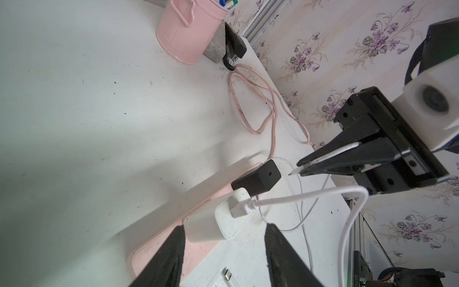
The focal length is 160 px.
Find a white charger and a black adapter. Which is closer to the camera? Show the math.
White charger: pixel (211, 223), depth ~ 13.0 cm
Black adapter: pixel (255, 178), depth ~ 19.6 cm
Comparison: 13.0 < 19.6
Answer: white charger
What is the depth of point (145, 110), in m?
0.223
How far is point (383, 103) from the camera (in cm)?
16.4
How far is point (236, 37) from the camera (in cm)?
41.3
